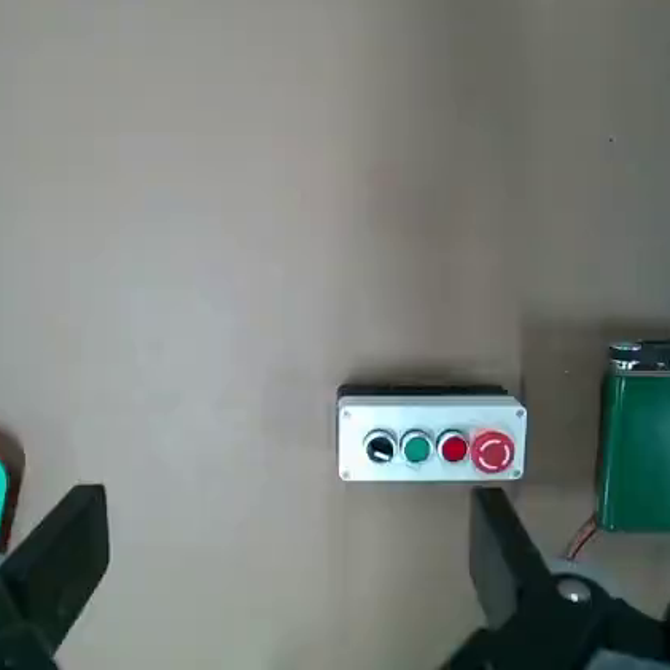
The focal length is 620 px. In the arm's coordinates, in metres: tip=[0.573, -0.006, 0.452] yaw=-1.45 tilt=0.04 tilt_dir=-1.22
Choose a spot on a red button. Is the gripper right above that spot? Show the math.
Red button: at (490, 447)
Spot straight below the gripper: (308, 294)
Gap right in the image: about 0.162 m
Gap up in the image: about -0.129 m
Image right, in the arm's axes = (cos(yaw), sin(yaw)) = (cos(-1.45), sin(-1.45)) = (0.121, -0.993)
Image up, in the arm's axes = (-sin(yaw), cos(yaw)) = (0.993, 0.121)
Move = gap right * image right + gap up * image up = 0.162 * (0.121, -0.993) + (-0.129) * (0.993, 0.121) = (-0.108, -0.176) m
New position = tip + move = (0.573, -0.006) + (-0.108, -0.176) = (0.465, -0.182) m
Length of the move = sqrt((-0.108)^2 + (-0.176)^2) = 0.206 m
Lined up (within 0.02 m)? 0.206 >= 0.02, so no
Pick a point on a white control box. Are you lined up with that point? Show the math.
White control box: at (395, 438)
Spot straight below the gripper: (308, 294)
Gap right in the image: about 0.079 m
Gap up in the image: about -0.123 m
Image right, in the arm's axes = (cos(yaw), sin(yaw)) = (cos(-1.45), sin(-1.45)) = (0.121, -0.993)
Image up, in the arm's axes = (-sin(yaw), cos(yaw)) = (0.993, 0.121)
Move = gap right * image right + gap up * image up = 0.079 * (0.121, -0.993) + (-0.123) * (0.993, 0.121) = (-0.113, -0.093) m
New position = tip + move = (0.573, -0.006) + (-0.113, -0.093) = (0.460, -0.099) m
Length of the move = sqrt((-0.113)^2 + (-0.093)^2) = 0.146 m
Lined up (within 0.02 m)? 0.146 >= 0.02, so no
